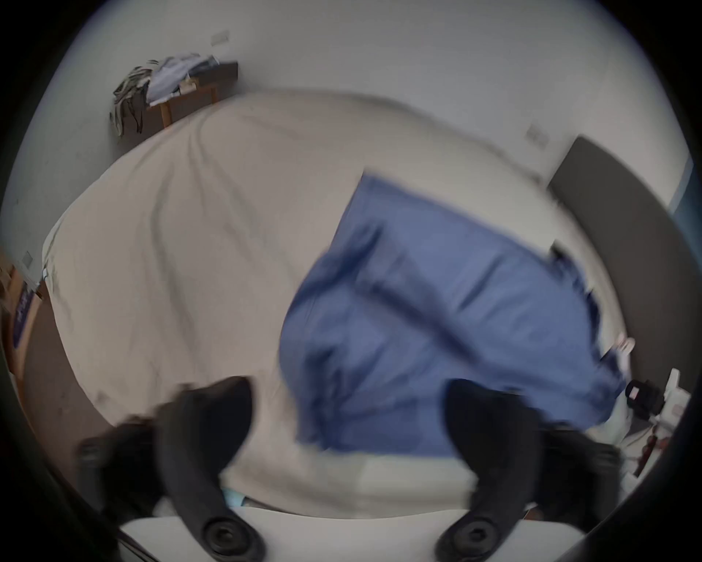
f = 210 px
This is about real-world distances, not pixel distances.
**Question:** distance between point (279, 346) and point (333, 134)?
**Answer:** About 50.2 cm.

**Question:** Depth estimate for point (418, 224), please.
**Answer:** About 28.2 cm.

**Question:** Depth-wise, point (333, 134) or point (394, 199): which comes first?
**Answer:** Point (394, 199).

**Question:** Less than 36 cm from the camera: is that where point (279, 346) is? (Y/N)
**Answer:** Y.

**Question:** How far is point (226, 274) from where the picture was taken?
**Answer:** About 18.6 cm.

